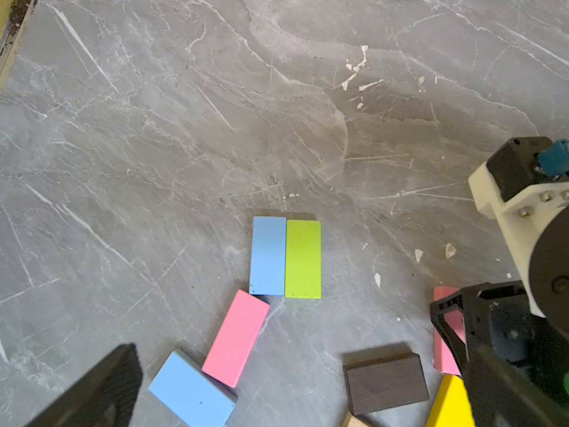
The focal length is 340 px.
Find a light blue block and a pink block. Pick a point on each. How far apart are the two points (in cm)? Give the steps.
Light blue block: at (198, 400), depth ≈ 24.6 cm
Pink block: at (248, 310), depth ≈ 26.7 cm
Difference in the image plane ≈ 6.4 cm
Depth difference = 26.7 − 24.6 = 2.1 cm
Distance = √(difference in the image plane² + depth difference²) = √(6.4² + 2.1²) = 6.7 cm
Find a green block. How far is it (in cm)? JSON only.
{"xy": [302, 272], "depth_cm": 27.9}
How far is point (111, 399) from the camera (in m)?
0.087
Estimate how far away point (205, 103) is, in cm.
34.3
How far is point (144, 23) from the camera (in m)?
0.372
